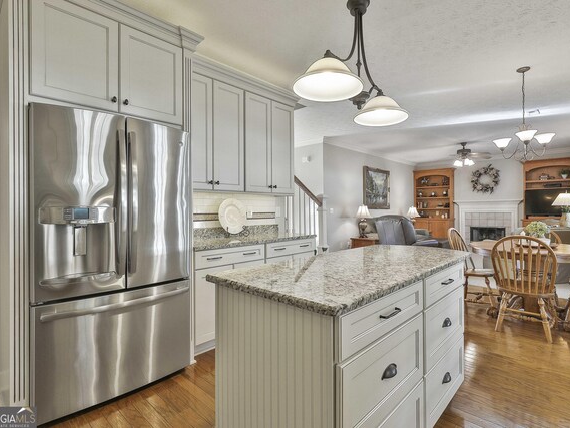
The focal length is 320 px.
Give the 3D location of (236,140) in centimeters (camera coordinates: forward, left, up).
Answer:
(319, 47, 73)

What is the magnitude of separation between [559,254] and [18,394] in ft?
13.9

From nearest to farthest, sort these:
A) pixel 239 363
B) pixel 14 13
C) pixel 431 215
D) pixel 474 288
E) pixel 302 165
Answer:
1. pixel 239 363
2. pixel 14 13
3. pixel 474 288
4. pixel 302 165
5. pixel 431 215

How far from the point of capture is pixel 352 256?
2.00 metres

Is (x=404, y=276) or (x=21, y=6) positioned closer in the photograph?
(x=404, y=276)

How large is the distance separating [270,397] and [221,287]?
0.47 metres

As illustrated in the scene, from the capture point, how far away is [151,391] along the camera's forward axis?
2.16 m

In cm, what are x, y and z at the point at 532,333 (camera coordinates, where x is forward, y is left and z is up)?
(300, -238, -115)

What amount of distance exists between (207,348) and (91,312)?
1154 millimetres

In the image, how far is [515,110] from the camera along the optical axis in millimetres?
4678

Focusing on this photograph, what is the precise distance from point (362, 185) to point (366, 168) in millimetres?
445

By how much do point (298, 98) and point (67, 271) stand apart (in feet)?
9.87

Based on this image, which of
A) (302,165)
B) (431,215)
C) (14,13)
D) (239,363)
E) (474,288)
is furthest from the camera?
(431,215)

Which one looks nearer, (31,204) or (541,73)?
(31,204)

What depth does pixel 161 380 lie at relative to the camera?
2299 mm

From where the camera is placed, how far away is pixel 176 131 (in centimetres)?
232

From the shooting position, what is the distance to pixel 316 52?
297 cm

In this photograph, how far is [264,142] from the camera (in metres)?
3.47

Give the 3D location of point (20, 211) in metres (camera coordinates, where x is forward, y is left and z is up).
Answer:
(1.74, 1.41, 0.01)

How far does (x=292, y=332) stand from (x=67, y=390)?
62.2 inches

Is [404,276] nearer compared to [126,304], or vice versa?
[404,276]

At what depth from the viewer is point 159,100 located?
233 centimetres

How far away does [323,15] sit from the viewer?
2.37 meters
